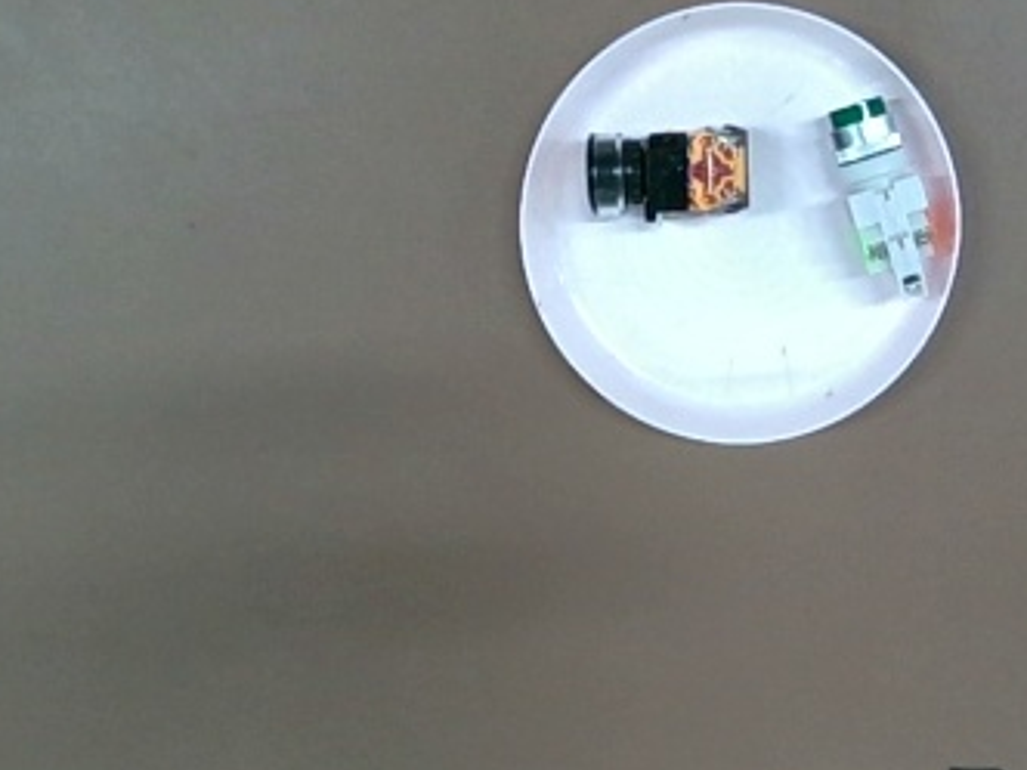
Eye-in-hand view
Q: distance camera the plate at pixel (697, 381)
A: 0.52 meters
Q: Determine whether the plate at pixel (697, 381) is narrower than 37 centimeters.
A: yes
